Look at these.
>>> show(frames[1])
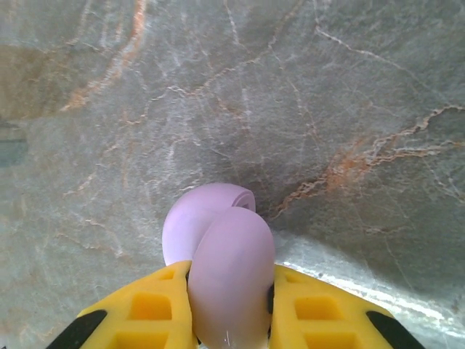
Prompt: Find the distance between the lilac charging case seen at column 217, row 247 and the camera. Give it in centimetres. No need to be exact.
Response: The picture puts the lilac charging case seen at column 217, row 247 at a depth of 7 cm.

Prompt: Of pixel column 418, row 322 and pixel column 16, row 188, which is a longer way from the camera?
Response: Of the two, pixel column 418, row 322 and pixel column 16, row 188, the farther is pixel column 16, row 188.

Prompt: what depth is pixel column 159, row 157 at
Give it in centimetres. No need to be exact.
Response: The picture puts pixel column 159, row 157 at a depth of 14 cm.

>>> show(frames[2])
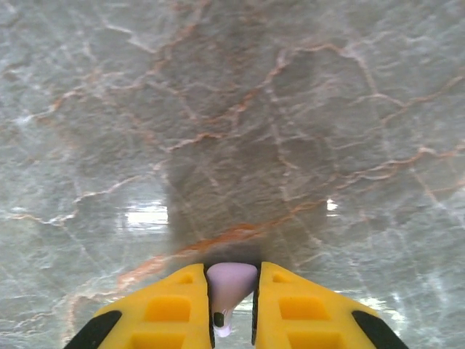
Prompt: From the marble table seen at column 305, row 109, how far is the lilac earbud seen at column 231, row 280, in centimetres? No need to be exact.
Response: Going straight from the marble table seen at column 305, row 109 to the lilac earbud seen at column 231, row 280 covers 5 cm.

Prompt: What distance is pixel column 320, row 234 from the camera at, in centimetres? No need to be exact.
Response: From the lens, pixel column 320, row 234 is about 9 cm away.

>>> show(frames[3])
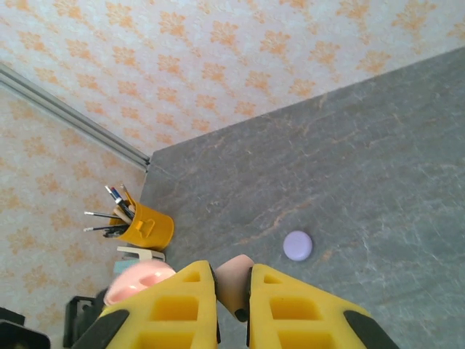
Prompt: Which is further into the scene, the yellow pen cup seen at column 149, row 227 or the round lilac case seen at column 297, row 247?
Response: Between the yellow pen cup seen at column 149, row 227 and the round lilac case seen at column 297, row 247, the object deeper in the scene is the yellow pen cup.

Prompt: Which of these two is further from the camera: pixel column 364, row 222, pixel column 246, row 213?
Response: Out of pixel column 364, row 222 and pixel column 246, row 213, the one further from the camera is pixel column 246, row 213.

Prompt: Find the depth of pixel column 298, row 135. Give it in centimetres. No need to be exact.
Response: Measured from the camera, pixel column 298, row 135 is 60 cm away.

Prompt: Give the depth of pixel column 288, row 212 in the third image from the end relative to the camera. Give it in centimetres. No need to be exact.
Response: Pixel column 288, row 212 in the third image from the end lies at roughly 11 cm from the camera.

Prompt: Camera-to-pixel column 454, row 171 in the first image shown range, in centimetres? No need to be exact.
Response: Pixel column 454, row 171 in the first image shown sits 8 cm from the camera.

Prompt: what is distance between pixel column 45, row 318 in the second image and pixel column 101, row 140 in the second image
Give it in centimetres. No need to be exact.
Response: Going straight from pixel column 45, row 318 in the second image to pixel column 101, row 140 in the second image covers 8 cm.

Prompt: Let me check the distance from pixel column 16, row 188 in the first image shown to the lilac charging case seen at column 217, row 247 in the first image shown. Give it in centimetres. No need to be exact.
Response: The estimated distance from the lilac charging case seen at column 217, row 247 in the first image shown to pixel column 16, row 188 in the first image shown is 29 cm.

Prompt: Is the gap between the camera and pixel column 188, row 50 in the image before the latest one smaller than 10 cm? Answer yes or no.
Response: Yes.

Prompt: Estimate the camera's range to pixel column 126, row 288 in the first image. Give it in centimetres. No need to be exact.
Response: The range from the camera to pixel column 126, row 288 in the first image is 7 cm.

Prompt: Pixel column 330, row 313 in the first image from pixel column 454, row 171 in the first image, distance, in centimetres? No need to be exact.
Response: Straight-line distance, pixel column 330, row 313 in the first image to pixel column 454, row 171 in the first image: 5 cm.

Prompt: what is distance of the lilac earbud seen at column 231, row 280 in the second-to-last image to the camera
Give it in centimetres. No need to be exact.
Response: The lilac earbud seen at column 231, row 280 in the second-to-last image sits 8 cm from the camera.

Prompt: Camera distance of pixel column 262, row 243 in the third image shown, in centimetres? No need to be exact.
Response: Seen from the camera, pixel column 262, row 243 in the third image shown lies at a depth of 53 cm.

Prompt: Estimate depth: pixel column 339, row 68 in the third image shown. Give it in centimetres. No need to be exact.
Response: Pixel column 339, row 68 in the third image shown is at a depth of 55 cm.

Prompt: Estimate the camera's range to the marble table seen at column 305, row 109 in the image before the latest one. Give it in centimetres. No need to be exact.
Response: The distance between the camera and the marble table seen at column 305, row 109 in the image before the latest one comes out to 7 cm.

